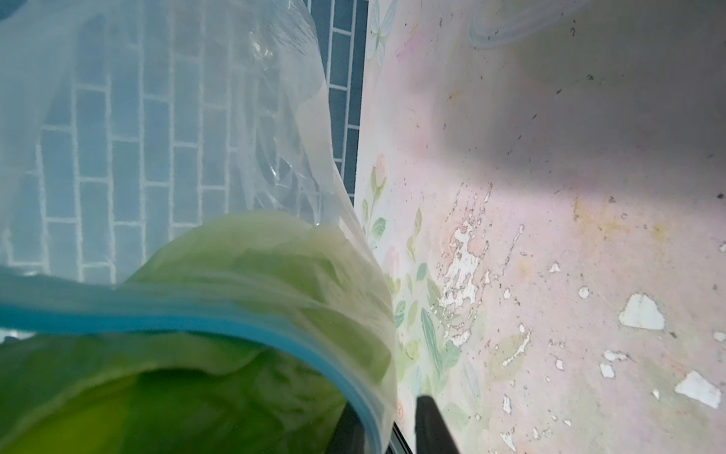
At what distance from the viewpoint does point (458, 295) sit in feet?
1.03

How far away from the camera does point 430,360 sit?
0.36m

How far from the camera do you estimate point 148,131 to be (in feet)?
1.71

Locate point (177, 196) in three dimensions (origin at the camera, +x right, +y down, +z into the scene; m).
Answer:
(-0.301, -0.047, 0.570)

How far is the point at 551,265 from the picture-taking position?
220 millimetres

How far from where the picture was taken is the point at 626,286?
176 mm

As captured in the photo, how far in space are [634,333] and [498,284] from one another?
0.10 meters

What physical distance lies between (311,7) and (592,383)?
62.8cm

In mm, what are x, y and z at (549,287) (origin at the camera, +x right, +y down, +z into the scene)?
(125, 38, 221)

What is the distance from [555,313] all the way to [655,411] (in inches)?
2.60

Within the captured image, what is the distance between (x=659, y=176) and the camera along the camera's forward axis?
160mm

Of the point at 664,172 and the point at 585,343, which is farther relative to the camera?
the point at 585,343

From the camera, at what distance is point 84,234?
22.06 inches

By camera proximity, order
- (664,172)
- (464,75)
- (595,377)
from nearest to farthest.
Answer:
(664,172), (595,377), (464,75)

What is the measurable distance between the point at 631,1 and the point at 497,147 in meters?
0.12

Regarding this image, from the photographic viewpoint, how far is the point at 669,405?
0.16 metres

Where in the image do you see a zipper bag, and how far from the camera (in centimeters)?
(156, 113), 51.5 centimeters

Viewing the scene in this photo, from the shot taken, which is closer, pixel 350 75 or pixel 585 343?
pixel 585 343
